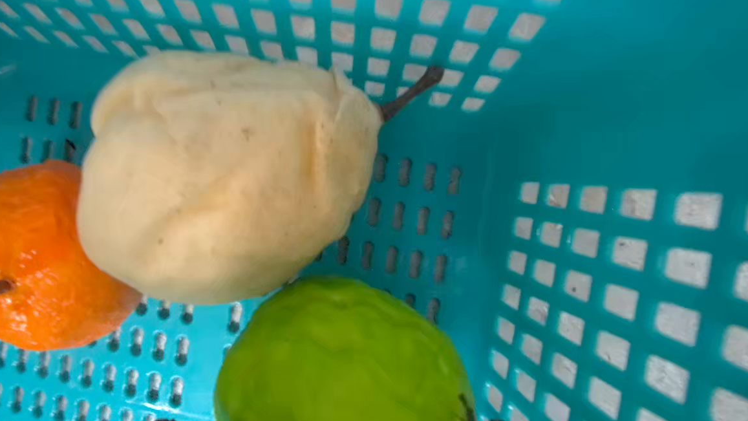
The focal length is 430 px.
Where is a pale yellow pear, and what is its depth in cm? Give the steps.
Location: (217, 183)
Endpoints: (82, 163), (364, 198)
Apparent size = √((364 − 82)² + (198 − 163)²) = 284 px
Real size ≈ 7.0 cm
Depth = focal length × real size ÷ apparent size = 430 × 7.0 ÷ 284 = 10.6 cm
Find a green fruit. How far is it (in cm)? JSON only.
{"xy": [343, 418], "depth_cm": 8.9}
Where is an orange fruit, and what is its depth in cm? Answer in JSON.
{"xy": [35, 257], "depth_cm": 12.2}
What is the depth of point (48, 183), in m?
0.13
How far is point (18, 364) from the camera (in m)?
0.17
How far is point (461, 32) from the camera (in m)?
0.11
